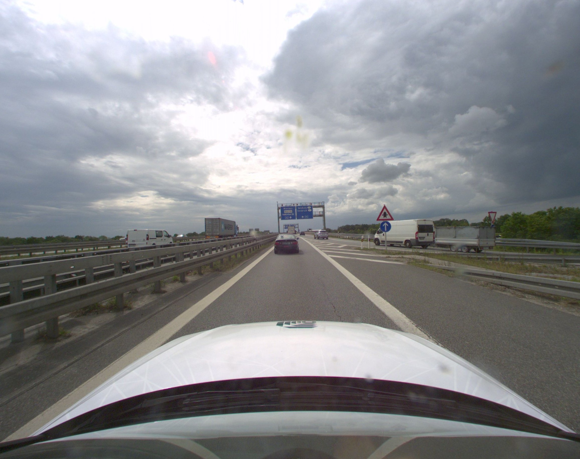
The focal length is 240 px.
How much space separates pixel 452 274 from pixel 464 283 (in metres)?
1.28

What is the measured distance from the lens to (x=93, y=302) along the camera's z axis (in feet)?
12.5

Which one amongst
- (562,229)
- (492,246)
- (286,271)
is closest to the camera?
(286,271)

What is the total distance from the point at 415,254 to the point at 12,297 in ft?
51.6

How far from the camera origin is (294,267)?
405 inches

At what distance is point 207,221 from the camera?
39111 mm

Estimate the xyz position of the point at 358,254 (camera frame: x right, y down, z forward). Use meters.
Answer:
(4.12, 1.50, 14.51)

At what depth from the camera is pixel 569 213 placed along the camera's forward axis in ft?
175

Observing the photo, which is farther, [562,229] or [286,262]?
[562,229]

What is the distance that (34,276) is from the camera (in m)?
3.23

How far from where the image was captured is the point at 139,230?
63.0 ft

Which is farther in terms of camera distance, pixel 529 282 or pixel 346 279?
pixel 346 279

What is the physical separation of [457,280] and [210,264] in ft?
28.5

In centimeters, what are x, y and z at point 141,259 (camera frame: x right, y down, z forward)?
(-326, 65, 536)

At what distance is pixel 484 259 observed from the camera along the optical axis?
460 inches

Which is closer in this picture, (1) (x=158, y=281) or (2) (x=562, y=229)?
(1) (x=158, y=281)

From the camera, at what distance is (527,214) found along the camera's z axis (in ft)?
196

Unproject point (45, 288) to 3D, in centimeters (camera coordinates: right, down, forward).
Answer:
(-413, 98, 415)

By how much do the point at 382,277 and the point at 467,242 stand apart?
12.5 metres

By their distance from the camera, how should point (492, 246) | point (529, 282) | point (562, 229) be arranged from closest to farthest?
point (529, 282) → point (492, 246) → point (562, 229)

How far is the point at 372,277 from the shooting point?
763 cm

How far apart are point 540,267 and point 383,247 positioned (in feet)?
41.4

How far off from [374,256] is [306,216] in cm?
6345
